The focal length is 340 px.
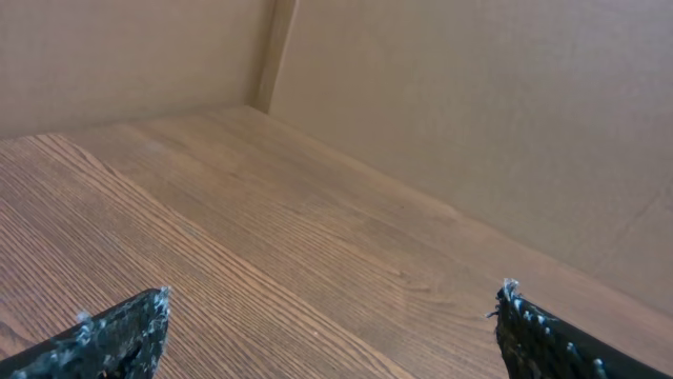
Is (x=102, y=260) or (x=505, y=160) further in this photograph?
(x=505, y=160)

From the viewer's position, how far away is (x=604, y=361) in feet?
0.199

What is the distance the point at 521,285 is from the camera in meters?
0.458

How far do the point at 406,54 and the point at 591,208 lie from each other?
14.97 inches

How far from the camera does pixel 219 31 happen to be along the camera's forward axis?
2.045 ft

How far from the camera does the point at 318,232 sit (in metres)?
0.433

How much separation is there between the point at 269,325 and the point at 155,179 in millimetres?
254

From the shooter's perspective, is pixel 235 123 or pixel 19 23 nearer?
pixel 19 23

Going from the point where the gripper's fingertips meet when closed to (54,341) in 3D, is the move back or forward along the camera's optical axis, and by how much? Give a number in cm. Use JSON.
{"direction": "back", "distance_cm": 3.2}

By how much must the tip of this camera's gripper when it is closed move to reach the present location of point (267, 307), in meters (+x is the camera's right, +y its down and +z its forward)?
(-0.063, 0.073, 0.215)

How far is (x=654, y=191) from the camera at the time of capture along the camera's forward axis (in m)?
0.477

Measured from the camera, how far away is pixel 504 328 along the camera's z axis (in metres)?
0.094

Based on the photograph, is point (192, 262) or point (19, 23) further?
point (19, 23)

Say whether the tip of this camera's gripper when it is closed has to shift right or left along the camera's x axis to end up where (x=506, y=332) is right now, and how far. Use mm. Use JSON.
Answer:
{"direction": "right", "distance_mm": 47}

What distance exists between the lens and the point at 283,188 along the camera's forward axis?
0.498m

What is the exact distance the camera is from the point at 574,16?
463 millimetres

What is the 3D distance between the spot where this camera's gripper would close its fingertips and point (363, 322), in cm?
25.1

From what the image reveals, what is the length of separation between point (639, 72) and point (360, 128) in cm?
41.5

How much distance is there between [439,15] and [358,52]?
14.9 cm

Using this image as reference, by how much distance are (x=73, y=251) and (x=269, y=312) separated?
184 mm

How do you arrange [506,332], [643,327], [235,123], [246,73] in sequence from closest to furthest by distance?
[506,332] < [643,327] < [235,123] < [246,73]

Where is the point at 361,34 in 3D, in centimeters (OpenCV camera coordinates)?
(4.2, -27.6, 60.3)

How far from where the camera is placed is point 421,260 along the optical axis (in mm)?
443

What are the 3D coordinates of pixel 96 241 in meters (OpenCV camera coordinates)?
(-0.227, 0.048, 0.318)

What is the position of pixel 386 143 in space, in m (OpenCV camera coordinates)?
(0.091, -0.087, 0.639)

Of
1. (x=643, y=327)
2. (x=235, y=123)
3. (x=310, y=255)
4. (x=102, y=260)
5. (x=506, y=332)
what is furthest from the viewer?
(x=235, y=123)

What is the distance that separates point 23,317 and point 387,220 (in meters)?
0.402
